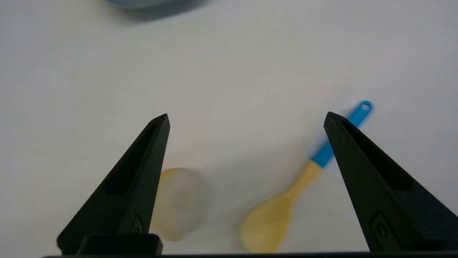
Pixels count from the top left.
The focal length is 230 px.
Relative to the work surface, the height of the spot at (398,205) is 16.4 cm.
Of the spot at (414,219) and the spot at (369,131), the spot at (414,219) is higher.
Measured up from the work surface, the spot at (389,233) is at 15.9 cm.
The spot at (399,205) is 16.4 cm above the work surface.
